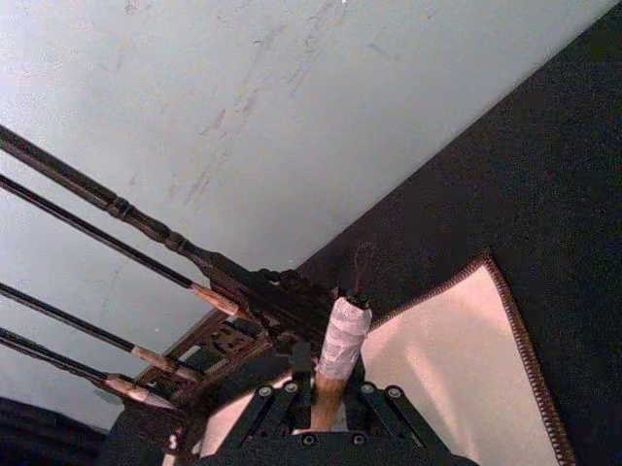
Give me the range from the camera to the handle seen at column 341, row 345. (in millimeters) Roughly 136 millimeters.
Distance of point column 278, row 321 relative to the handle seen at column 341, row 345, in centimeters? Best guess: 14.5 centimeters.
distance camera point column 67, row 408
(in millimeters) Looks like 901 millimeters.
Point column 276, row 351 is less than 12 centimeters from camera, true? No.
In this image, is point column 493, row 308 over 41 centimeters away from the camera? No.
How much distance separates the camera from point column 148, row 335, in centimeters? That's 64.7 centimeters.
